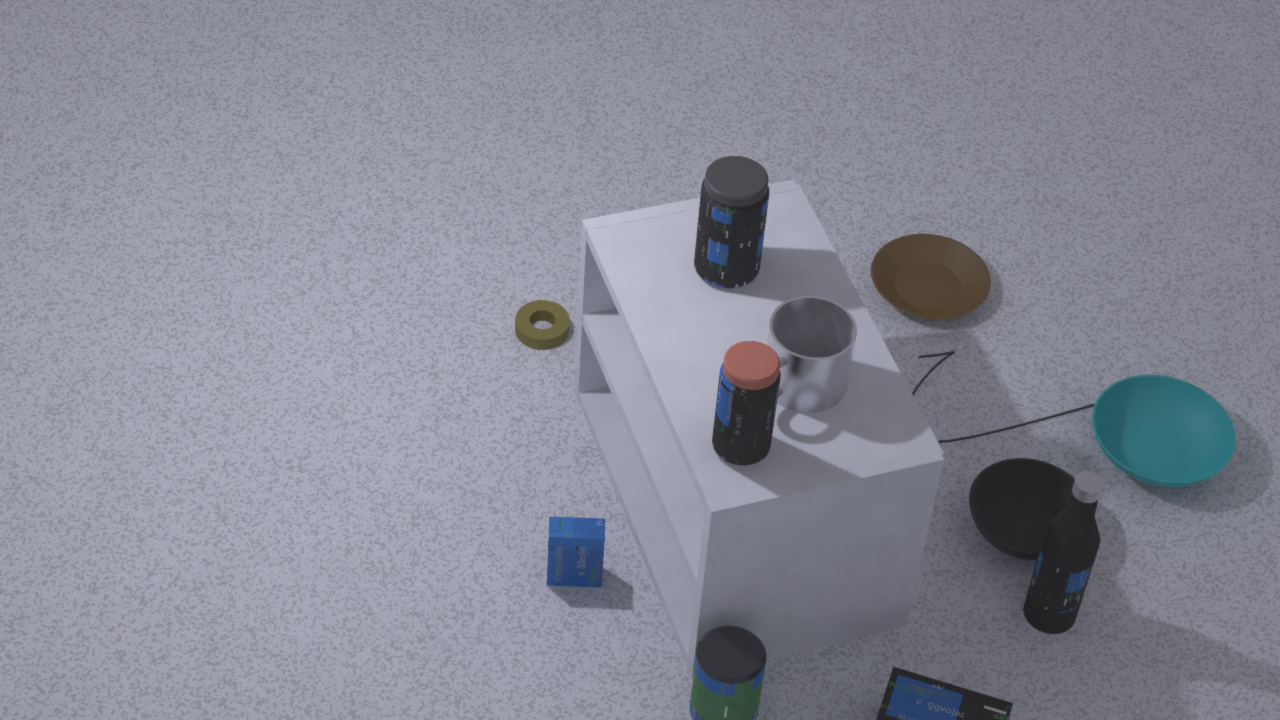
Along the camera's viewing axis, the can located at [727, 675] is 7.9 feet out.
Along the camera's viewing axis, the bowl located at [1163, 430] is 9.2 feet out.
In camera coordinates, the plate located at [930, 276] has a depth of 9.8 feet.
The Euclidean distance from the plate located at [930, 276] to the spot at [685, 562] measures 2.2 feet.
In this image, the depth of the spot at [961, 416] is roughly 9.3 feet.
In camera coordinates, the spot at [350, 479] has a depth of 8.9 feet.
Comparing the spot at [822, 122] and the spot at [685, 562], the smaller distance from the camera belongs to the spot at [685, 562].
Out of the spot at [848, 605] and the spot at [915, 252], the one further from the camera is the spot at [915, 252].
